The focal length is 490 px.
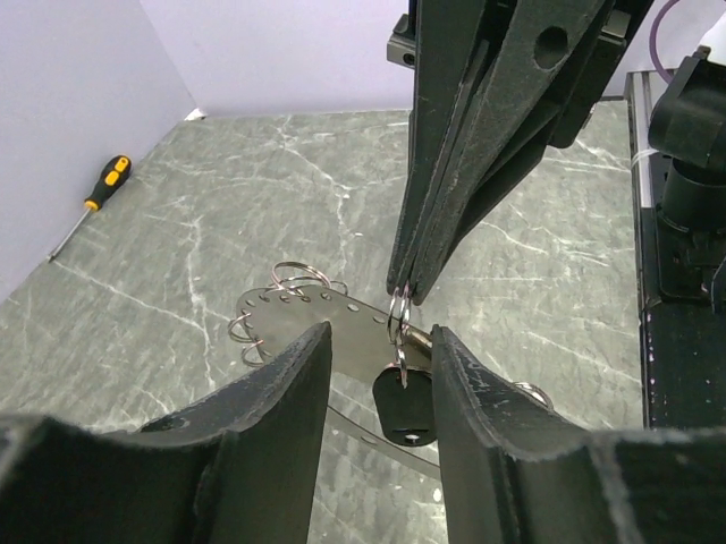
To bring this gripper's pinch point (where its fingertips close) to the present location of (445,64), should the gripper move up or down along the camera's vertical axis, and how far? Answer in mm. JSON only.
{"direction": "up", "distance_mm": 73}

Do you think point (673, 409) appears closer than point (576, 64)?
No

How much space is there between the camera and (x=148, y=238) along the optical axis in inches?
25.33

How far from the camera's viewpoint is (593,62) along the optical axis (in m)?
0.14

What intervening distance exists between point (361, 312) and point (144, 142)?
0.77 metres

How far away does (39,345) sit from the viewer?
1.820 ft

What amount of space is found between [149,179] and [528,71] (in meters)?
0.73

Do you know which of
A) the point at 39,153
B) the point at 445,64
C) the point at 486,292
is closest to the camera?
the point at 445,64

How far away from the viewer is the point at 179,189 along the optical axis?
0.71 m

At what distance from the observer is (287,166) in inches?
26.66

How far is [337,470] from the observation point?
0.37 metres

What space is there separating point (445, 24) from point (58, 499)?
4.92 inches

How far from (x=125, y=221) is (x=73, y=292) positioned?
0.12 m

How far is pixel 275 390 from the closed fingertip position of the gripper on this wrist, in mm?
61

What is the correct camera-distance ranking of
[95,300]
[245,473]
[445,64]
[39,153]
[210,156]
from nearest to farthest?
1. [245,473]
2. [445,64]
3. [95,300]
4. [39,153]
5. [210,156]

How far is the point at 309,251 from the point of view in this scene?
54.5 cm

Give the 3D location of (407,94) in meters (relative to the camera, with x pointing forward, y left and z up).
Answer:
(0.753, -0.070, 0.274)

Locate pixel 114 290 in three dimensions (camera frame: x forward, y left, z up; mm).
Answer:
(586, 286, -22)

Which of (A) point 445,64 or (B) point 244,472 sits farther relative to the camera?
(A) point 445,64

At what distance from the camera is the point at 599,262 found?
0.43 m

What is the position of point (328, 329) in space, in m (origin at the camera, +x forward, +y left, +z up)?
(0.140, 0.009, -0.016)

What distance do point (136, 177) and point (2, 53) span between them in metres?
0.21

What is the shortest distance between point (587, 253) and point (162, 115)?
0.71m

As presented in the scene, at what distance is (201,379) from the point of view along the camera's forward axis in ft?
1.51

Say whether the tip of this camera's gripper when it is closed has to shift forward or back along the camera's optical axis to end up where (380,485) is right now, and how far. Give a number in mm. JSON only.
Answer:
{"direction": "forward", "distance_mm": 202}

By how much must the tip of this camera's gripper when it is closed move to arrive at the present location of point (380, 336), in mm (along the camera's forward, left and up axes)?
(14, 0, -3)
